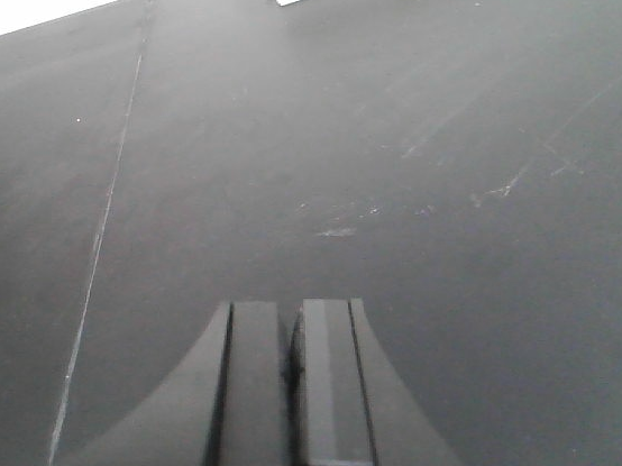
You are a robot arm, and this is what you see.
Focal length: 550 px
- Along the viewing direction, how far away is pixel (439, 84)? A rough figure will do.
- approx. 0.40 m
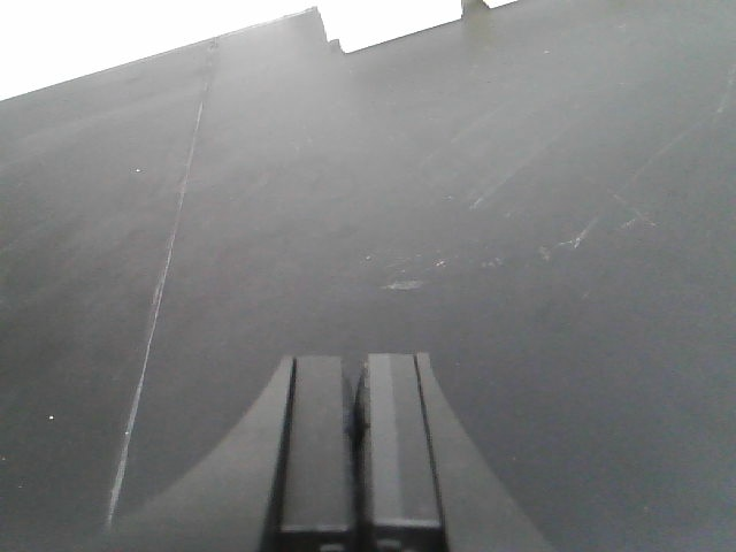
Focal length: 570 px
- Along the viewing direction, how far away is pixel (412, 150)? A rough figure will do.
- approx. 0.42 m
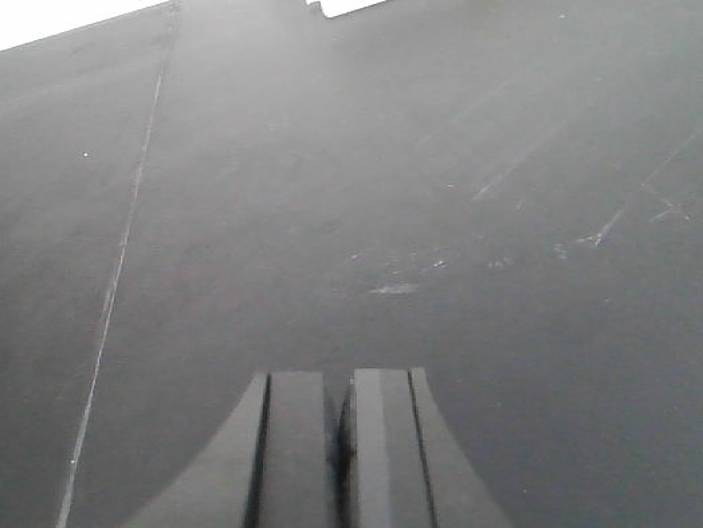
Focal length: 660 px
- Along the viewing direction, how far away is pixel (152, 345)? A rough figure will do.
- approx. 0.32 m
